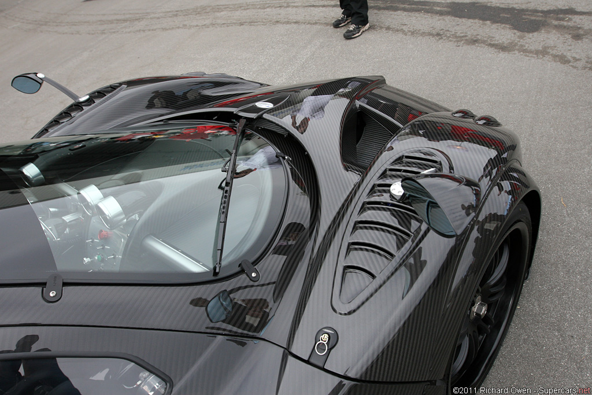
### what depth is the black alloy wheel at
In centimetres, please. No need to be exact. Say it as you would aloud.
one hundred seventy-three centimetres

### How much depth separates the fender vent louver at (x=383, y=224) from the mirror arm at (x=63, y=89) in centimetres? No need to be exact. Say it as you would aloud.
one hundred one centimetres

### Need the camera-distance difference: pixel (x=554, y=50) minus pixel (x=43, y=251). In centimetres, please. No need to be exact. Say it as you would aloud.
one hundred eighty-five centimetres

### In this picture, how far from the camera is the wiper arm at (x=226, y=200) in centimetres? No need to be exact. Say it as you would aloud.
one hundred forty-five centimetres

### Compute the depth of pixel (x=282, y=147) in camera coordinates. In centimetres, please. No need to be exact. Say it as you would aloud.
one hundred sixty-five centimetres

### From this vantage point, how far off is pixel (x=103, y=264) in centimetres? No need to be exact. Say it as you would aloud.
one hundred thirty-six centimetres

